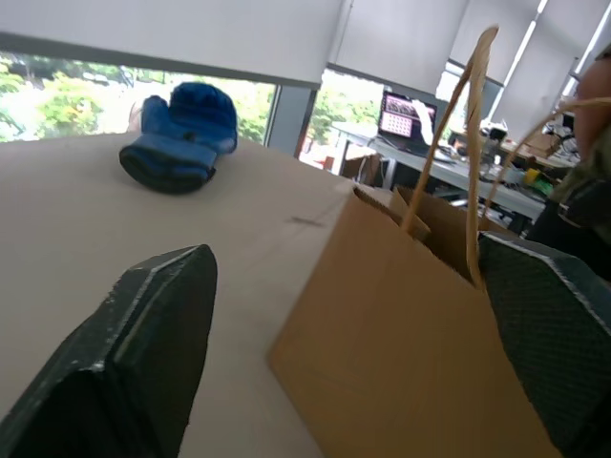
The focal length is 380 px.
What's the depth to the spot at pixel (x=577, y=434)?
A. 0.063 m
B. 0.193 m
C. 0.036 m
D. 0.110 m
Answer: A
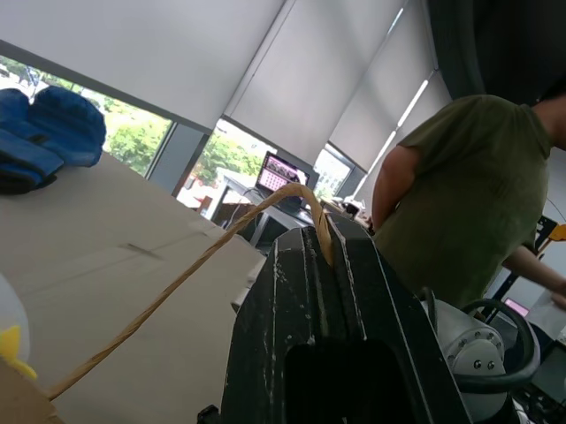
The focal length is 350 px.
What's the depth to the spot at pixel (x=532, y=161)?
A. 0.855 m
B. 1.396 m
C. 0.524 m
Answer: A
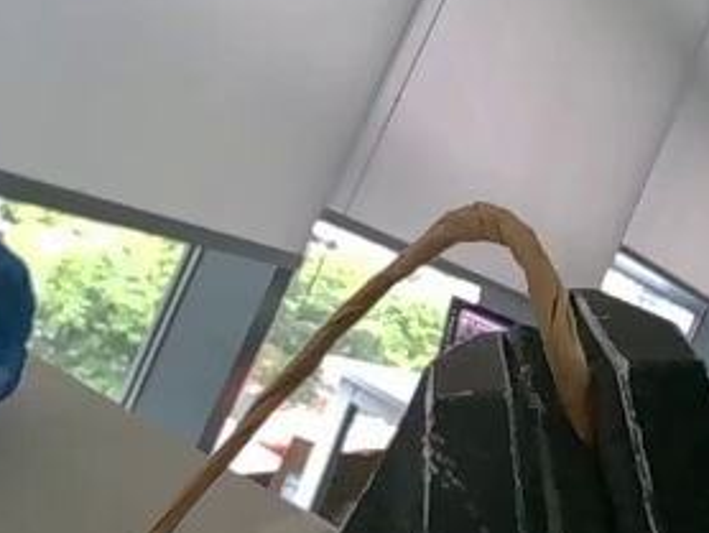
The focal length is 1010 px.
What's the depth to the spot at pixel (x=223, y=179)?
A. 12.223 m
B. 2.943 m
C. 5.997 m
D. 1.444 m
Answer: D
